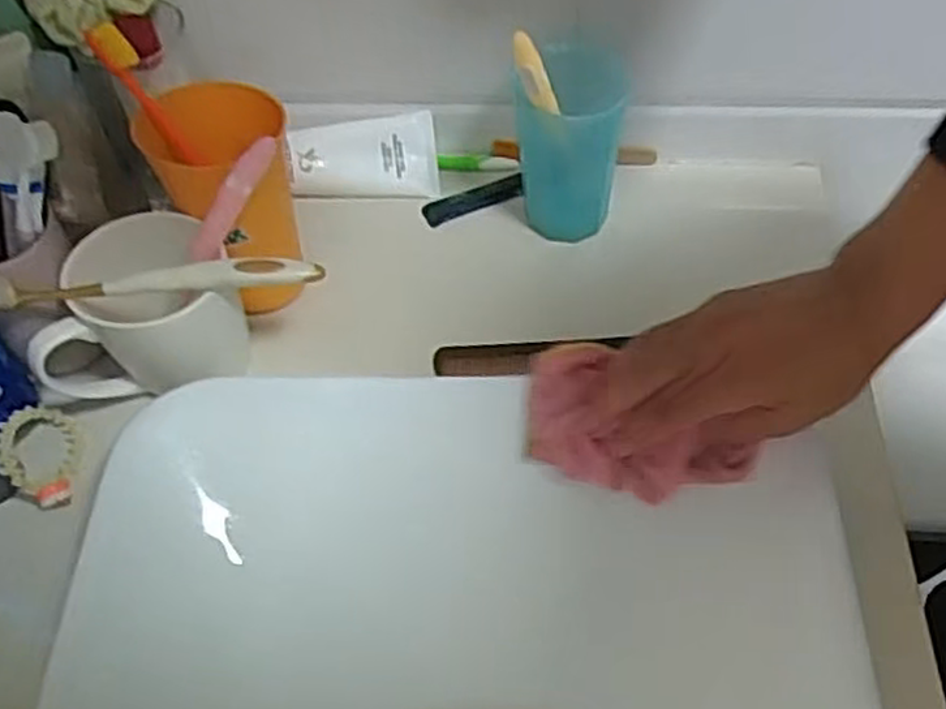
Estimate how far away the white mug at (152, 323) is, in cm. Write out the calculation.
Opposite edges: (28, 343), (249, 341)
Actual size ≈ 13.3 cm
Apparent size = √((249 - 28)² + (343 - 341)²) = 221 px
Focal length ≈ 870 px
Depth = focal length · actual size / apparent size = 870 · 13.3 / 221 = 52.4 cm
